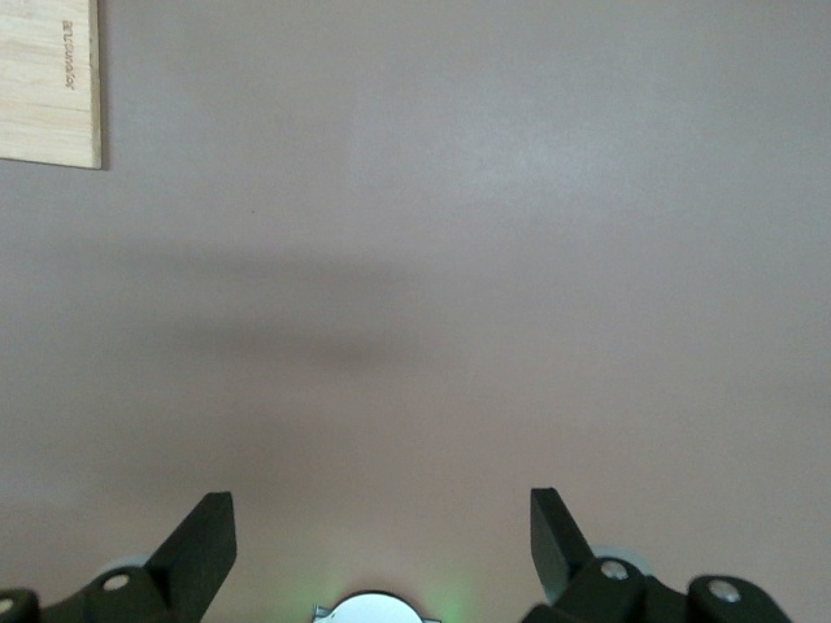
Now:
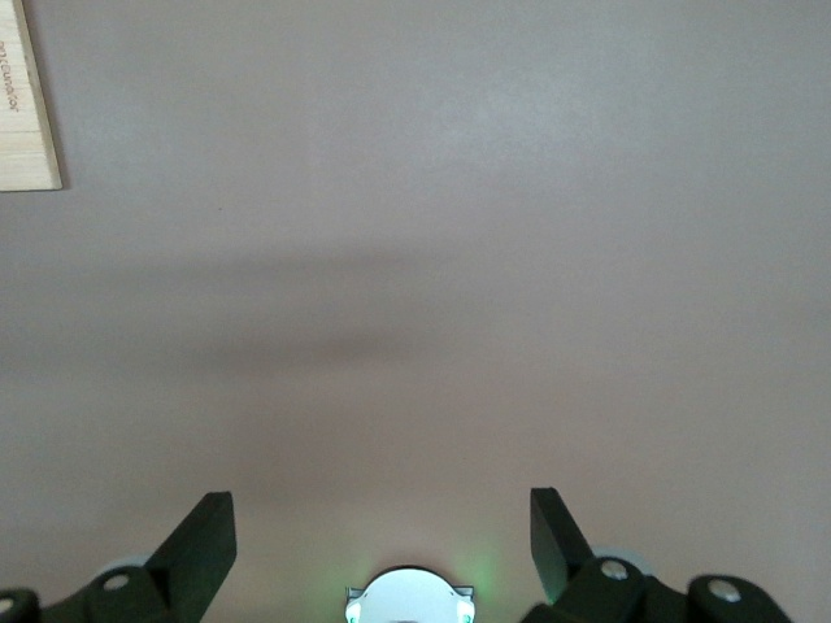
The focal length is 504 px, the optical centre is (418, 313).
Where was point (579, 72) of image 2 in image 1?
[618, 135]
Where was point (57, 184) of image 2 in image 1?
[97, 164]
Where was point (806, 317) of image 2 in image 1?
[801, 399]
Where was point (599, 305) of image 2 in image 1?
[605, 359]
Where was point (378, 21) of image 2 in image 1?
[435, 58]
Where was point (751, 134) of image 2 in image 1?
[771, 218]
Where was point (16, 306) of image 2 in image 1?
[32, 276]
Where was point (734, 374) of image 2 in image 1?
[725, 444]
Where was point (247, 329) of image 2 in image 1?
[259, 331]
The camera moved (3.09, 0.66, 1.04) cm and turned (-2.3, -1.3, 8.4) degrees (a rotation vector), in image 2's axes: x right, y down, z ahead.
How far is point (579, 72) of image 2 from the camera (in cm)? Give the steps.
Match in image 1: (618, 135)
Lens distortion: small
Corrected for the turn = (618, 135) rotated by (2.3, 1.3, -8.4) degrees = (604, 81)
Shift in x = 604 − 579 = 25 px
Pixels from centre = 604 − 418 = 186 px
Depth = (focal length × move right − pixels from centre × move ahead) ÷ shift = (504 × 3.09 − 186 × 1.04) ÷ 25 = (1557.36 − 193.44) ÷ 25 = 1363.92 ÷ 25 = 54.6 cm
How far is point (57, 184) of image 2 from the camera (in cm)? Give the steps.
Match in image 1: (97, 164)
Lens distortion: small
Corrected for the turn = (97, 164) rotated by (2.3, 1.3, -8.4) degrees = (90, 192)
Shift in x = 90 − 57 = 33 px
Pixels from centre = 90 − 418 = -328 px
Depth = (focal length × move right − pixels from centre × move ahead) ÷ shift = (504 × 3.09 − (-328) × 1.04) ÷ 33 = (1557.36 − (-341.12)) ÷ 33 = 1898.48 ÷ 33 = 57.5 cm
